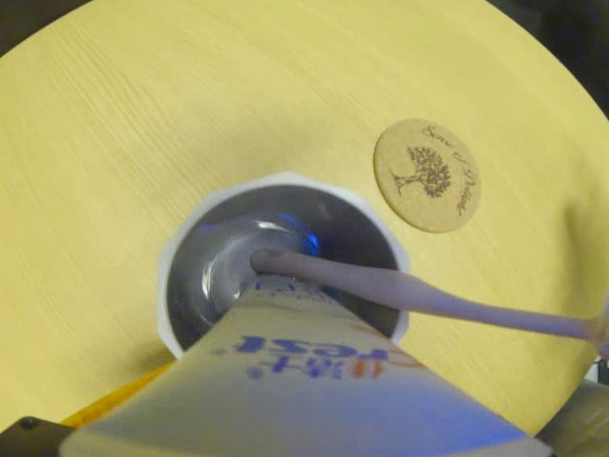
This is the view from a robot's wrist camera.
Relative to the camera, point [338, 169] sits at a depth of 20.5 cm.
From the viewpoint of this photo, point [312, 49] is 21.6 cm away.
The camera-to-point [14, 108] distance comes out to 16.4 cm.
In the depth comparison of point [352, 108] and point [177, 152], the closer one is point [177, 152].
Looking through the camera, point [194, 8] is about 20.5 cm away.
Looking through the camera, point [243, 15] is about 21.2 cm away.
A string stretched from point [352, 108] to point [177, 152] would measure 13.0 cm.
